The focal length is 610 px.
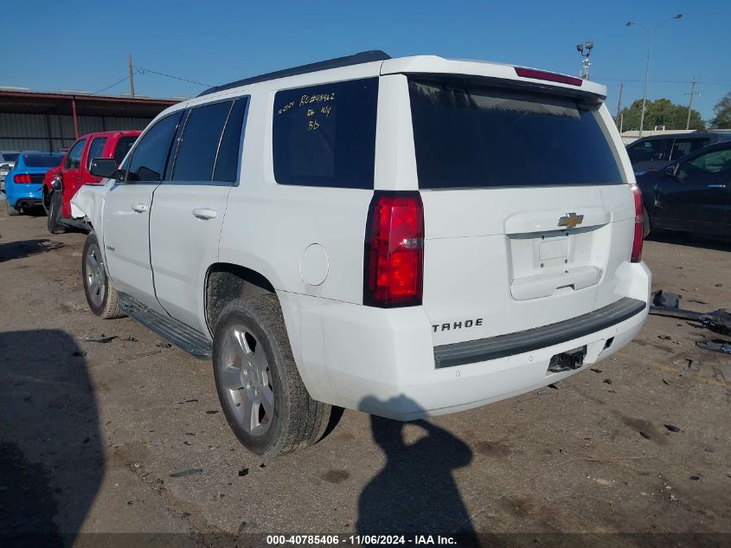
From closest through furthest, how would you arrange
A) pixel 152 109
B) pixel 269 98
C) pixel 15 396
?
pixel 269 98 → pixel 15 396 → pixel 152 109

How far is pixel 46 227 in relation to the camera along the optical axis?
1386 cm

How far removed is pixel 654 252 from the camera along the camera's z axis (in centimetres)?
982

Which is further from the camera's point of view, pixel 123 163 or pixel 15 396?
pixel 123 163

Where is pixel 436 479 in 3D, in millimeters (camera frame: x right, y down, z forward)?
(378, 1093, 3230)

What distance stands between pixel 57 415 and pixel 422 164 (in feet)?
9.67

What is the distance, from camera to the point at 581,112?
139 inches

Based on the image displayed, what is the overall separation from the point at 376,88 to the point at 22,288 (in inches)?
258

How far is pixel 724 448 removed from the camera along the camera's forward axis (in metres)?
3.57

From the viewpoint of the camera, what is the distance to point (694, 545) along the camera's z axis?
2.68 metres

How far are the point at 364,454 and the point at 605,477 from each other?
1.32m

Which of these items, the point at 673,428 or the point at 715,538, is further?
the point at 673,428

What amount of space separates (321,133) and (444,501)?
1935 mm

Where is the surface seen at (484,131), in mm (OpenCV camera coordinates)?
(569, -685, 2908)

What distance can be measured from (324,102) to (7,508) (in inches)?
99.0

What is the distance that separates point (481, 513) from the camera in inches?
115

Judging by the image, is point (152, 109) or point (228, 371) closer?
point (228, 371)

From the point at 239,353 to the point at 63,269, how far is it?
6.47m

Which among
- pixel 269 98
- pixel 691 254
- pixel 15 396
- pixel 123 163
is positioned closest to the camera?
pixel 269 98

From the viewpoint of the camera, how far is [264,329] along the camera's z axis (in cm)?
313

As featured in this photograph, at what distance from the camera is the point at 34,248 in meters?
10.7

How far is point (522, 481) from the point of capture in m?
3.21

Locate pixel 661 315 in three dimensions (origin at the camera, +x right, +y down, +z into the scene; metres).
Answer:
(3.00, 0.42, 6.14)
